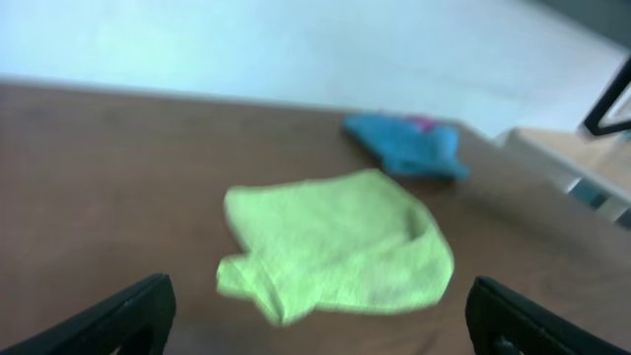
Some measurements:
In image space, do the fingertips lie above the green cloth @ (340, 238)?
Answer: no
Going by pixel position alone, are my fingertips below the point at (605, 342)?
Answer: no
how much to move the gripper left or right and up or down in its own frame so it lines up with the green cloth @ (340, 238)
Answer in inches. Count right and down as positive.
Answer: 1.3, 7.3
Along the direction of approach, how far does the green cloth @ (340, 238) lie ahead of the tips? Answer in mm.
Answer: 276
